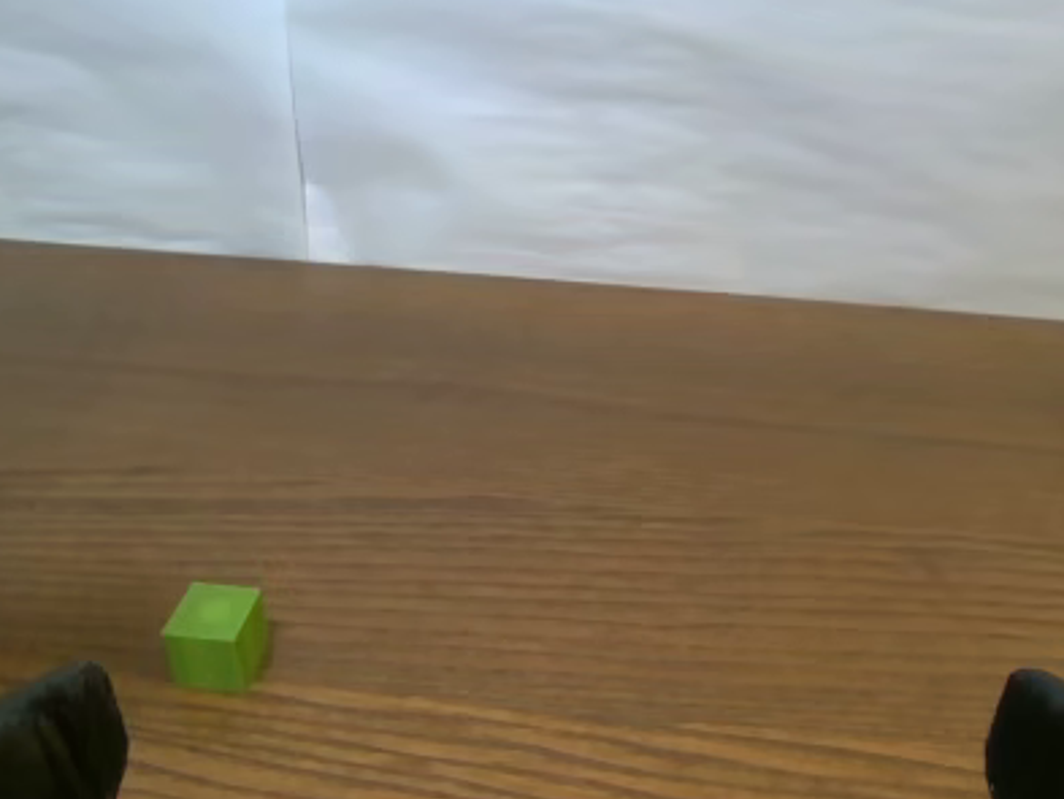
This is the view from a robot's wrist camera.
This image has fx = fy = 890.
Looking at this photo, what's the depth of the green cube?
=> 30.2 cm
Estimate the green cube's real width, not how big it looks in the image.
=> 3.4 cm
